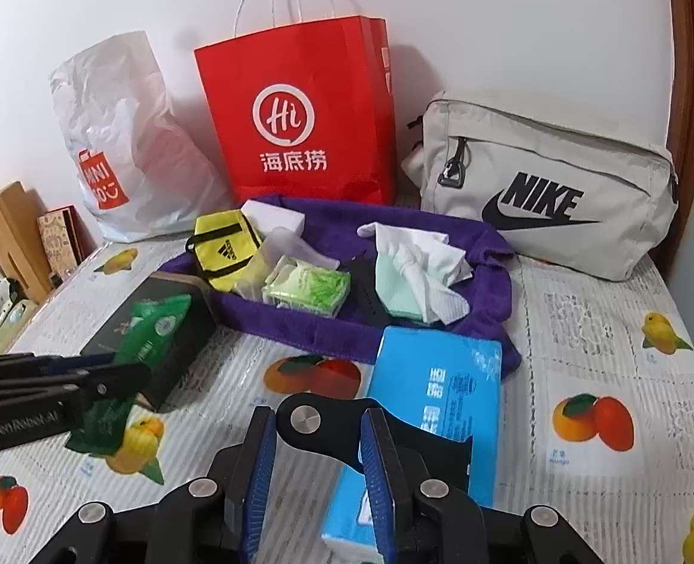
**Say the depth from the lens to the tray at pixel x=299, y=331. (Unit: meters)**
Looks like 0.322 m.

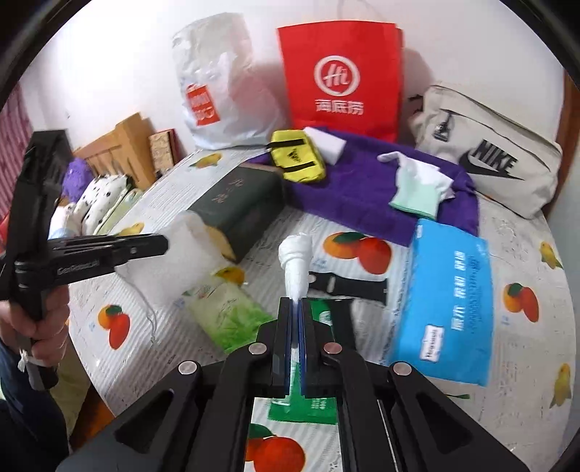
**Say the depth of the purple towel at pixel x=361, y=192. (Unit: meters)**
Looks like 0.319 m.

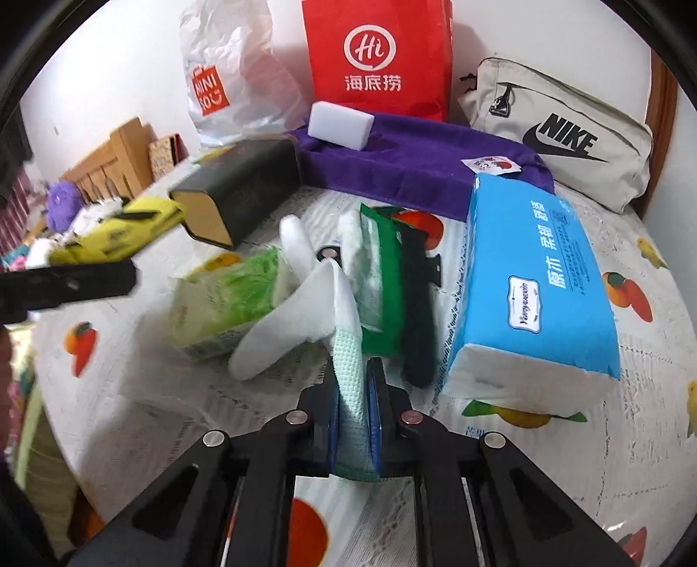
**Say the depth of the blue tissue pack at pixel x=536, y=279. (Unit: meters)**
Looks like 0.103 m.

